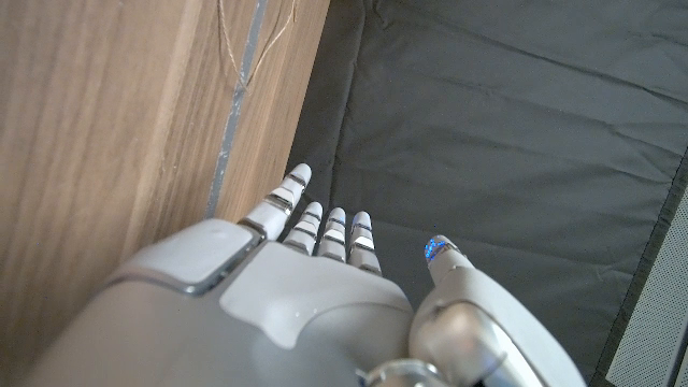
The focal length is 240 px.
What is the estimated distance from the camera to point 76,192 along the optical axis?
0.344 ft

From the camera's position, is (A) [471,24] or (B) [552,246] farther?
(B) [552,246]

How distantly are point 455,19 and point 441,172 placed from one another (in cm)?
27.6

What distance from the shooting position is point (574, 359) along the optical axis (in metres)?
0.557

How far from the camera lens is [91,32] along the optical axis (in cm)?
9.4

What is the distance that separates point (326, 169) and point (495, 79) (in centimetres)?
38.3

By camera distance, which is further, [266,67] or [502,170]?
[502,170]

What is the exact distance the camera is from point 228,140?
224 mm

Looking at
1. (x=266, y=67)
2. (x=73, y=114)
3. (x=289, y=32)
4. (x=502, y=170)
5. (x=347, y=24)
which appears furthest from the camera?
(x=502, y=170)

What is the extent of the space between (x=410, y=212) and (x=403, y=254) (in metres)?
0.085

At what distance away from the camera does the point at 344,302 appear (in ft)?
0.211

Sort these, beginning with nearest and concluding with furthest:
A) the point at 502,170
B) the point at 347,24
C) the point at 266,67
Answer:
the point at 266,67 → the point at 347,24 → the point at 502,170

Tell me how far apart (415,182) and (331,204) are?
0.181 meters

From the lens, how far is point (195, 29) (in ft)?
0.481

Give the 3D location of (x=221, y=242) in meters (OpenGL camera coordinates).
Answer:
(-0.036, -0.011, -0.069)

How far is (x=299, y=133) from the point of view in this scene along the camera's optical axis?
0.477m

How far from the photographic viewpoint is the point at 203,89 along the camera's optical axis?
17.0cm

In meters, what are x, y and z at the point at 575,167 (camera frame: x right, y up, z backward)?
(0.489, 0.069, -0.513)

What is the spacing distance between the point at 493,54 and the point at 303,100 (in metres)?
0.391

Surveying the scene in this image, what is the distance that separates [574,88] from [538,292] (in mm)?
411

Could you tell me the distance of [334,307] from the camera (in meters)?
0.063

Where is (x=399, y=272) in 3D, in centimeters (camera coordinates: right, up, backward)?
(11.2, -14.2, -52.1)

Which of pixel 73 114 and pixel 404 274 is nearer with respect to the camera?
pixel 73 114
